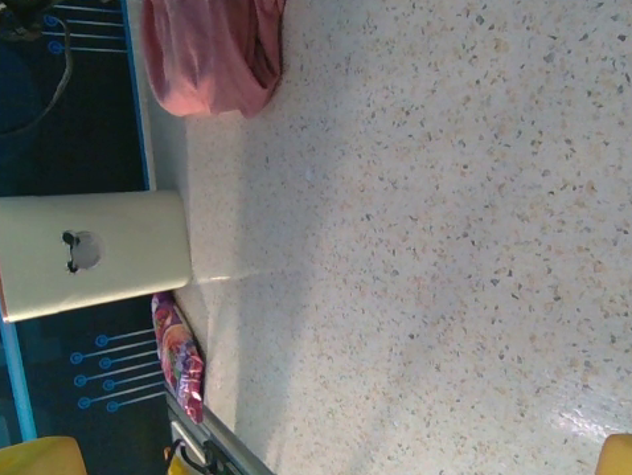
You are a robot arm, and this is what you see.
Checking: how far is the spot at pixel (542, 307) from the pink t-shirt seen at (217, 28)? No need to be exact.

280 millimetres

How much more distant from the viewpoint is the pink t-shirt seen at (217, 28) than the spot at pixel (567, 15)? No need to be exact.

174 millimetres

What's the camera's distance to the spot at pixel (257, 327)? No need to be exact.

479 millimetres

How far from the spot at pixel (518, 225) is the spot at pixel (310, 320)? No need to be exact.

204 millimetres

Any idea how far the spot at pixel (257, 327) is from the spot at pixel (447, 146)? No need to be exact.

289 millimetres

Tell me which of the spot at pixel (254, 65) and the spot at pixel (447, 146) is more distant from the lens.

The spot at pixel (254, 65)

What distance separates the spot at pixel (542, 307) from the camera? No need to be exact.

210 millimetres

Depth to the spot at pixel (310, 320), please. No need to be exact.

387 millimetres

